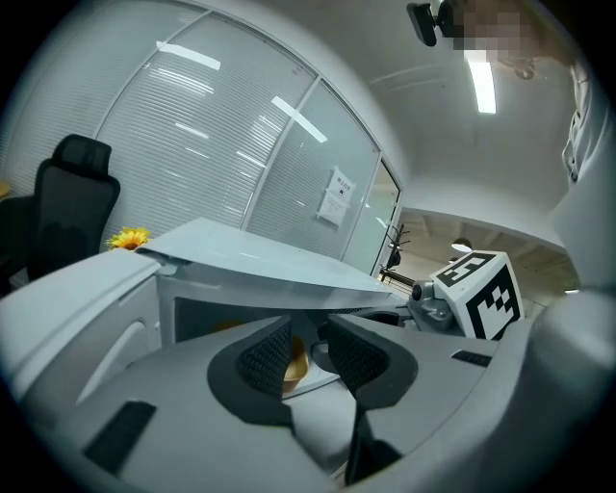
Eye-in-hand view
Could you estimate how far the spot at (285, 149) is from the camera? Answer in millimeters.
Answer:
Around 871 mm.
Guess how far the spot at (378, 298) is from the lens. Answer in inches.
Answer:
Around 9.4 in.
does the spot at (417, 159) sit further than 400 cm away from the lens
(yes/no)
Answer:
No.
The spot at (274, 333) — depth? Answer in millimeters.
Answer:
Around 85 mm.
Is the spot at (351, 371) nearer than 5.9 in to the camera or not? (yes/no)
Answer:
Yes.
